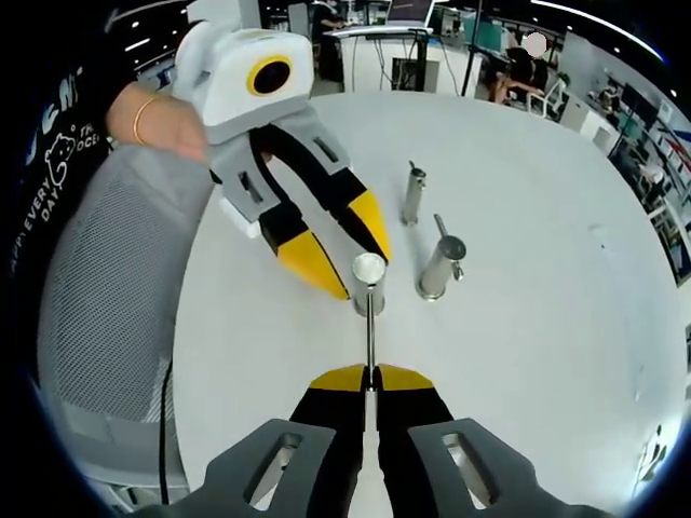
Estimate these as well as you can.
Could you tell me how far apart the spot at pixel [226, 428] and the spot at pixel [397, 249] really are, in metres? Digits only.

0.230

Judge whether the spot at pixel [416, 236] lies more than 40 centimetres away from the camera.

Nope

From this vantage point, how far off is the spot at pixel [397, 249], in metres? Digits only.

0.211

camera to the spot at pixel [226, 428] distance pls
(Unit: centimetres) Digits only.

13.1

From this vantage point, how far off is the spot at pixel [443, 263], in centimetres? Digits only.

14.0

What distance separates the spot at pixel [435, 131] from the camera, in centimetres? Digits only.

32.3

